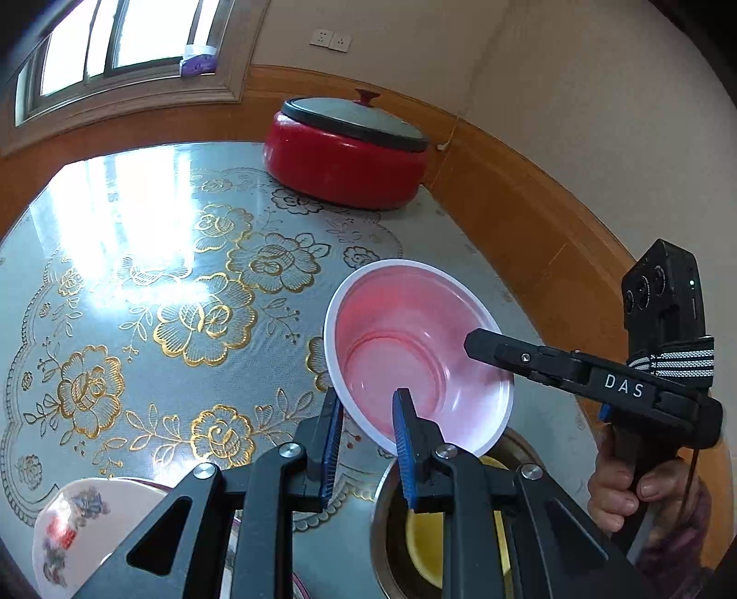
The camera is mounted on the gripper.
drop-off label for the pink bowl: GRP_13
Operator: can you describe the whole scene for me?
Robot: a table with a shiny, gold-flowered covering sits by a window, with a red pot at the back and some dishes near the front. a black gripper held by a hand on the right is at the rim of a pink bowl, and another gripper's jaws reach in from the bottom. the walls are pale with wood paneling lower down.
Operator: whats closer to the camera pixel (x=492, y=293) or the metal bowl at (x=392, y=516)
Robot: The metal bowl at (x=392, y=516)
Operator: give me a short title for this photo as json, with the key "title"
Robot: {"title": "Handheld Grippers at a Dining Table"}
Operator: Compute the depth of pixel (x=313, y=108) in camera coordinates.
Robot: 37.0 cm
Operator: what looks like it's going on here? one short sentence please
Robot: someone seems to be using handheld grippers to move a pink bowl over some other dishes.
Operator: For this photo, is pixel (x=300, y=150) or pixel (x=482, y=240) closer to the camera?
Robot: Pixel (x=300, y=150)
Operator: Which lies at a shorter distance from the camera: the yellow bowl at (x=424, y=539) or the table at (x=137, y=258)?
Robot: The yellow bowl
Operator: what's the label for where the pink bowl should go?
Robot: GRP_13
